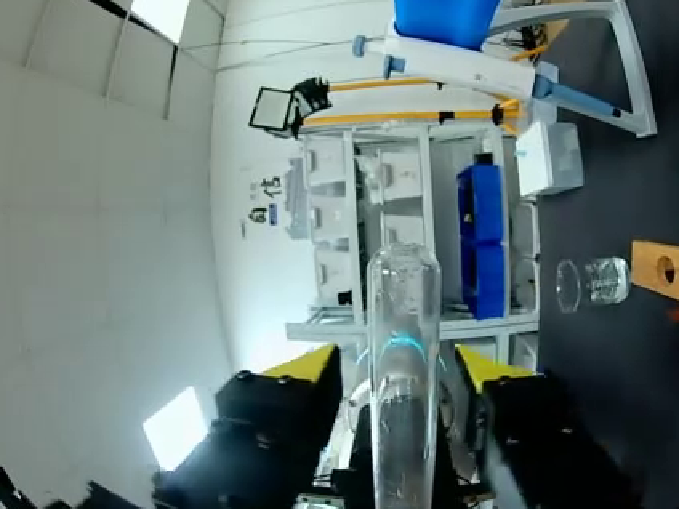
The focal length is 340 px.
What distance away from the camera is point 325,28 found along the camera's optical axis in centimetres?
227.9

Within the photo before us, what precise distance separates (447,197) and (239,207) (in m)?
1.59

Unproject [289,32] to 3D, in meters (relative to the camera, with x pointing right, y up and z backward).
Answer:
(-0.495, 1.804, -2.351)

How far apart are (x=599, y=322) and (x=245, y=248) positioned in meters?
2.51

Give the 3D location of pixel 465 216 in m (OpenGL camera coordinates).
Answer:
(0.796, 0.237, -2.038)

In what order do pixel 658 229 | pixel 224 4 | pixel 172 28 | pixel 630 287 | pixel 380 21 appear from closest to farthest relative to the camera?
pixel 658 229
pixel 630 287
pixel 172 28
pixel 380 21
pixel 224 4

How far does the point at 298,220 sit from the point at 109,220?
1.36 meters

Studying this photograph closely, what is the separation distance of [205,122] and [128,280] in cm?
143.7

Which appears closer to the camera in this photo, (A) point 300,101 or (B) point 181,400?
(A) point 300,101

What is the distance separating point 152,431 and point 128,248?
3.734 feet

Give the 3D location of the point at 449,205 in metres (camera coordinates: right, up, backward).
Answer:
(0.758, 0.338, -2.244)

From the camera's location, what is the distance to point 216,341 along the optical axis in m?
2.64

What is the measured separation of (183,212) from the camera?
2311 mm

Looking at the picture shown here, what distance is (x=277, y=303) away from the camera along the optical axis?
102.60 inches

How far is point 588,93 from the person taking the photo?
13.10 inches

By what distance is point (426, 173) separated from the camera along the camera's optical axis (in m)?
1.74

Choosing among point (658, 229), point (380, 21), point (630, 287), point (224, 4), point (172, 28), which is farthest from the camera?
point (224, 4)

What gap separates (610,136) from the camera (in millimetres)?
300

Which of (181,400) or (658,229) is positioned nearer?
(658,229)

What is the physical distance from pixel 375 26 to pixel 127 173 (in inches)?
81.59

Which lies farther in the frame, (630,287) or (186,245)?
(186,245)

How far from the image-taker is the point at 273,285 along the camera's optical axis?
8.519 feet

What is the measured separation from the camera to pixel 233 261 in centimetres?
265.4
